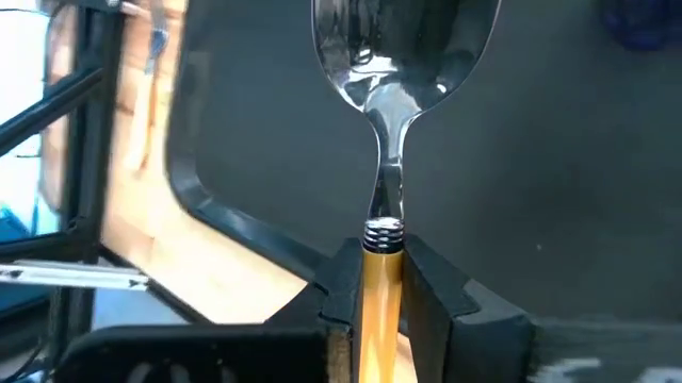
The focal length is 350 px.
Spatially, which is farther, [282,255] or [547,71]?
[282,255]

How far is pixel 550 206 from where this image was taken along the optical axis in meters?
0.223

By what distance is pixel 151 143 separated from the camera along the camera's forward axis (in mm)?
409

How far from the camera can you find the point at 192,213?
35.4 cm

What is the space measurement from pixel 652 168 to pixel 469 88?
0.117 m

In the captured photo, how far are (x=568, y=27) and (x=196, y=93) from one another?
1.079 ft

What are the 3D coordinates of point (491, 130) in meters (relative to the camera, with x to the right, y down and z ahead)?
(0.098, -0.042, 0.236)

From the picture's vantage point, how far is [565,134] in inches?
8.51

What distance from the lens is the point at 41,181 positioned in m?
0.532

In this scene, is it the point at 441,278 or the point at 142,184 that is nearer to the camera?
the point at 441,278

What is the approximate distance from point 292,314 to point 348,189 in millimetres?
232

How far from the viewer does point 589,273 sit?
0.216 m

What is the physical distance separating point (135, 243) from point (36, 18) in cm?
35.9

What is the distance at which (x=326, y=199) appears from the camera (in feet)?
0.992

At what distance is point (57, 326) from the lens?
0.523m

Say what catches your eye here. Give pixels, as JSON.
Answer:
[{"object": "spoon", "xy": [400, 97]}]

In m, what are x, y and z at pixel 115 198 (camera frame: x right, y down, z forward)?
(-0.309, 0.008, 0.456)

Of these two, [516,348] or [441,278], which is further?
[441,278]
